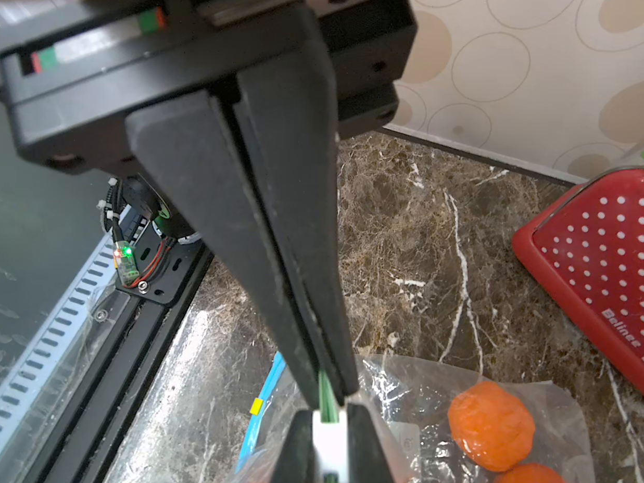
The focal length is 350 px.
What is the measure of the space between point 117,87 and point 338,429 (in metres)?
0.086

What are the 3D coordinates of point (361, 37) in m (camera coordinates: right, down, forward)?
(0.011, -0.052, 0.092)

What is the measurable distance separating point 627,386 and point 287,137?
51.3cm

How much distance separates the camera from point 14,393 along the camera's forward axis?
0.352m

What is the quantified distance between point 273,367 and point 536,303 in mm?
331

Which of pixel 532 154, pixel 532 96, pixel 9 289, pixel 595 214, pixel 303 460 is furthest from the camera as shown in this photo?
pixel 532 154

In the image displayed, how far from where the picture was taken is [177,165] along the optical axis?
3.00 inches

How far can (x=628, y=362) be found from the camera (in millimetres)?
379

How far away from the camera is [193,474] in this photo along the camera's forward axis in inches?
13.16

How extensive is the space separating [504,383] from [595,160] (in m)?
0.402

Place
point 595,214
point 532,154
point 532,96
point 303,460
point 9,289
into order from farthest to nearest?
point 532,154
point 532,96
point 9,289
point 595,214
point 303,460

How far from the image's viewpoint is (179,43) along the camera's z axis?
0.248ft

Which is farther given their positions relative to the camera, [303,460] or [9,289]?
[9,289]

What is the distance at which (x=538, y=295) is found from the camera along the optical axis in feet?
1.449

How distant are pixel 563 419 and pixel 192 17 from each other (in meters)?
0.470

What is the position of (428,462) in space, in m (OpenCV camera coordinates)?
(0.104, 0.200, 0.346)

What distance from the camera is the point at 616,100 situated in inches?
18.61

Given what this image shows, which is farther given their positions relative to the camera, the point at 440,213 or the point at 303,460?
the point at 440,213

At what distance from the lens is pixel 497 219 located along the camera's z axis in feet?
1.611

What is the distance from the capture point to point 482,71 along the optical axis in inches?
19.53

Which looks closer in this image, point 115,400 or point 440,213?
point 115,400

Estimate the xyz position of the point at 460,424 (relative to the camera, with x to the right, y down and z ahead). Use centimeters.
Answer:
(12.8, 15.7, 32.6)

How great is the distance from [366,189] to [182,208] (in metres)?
0.435
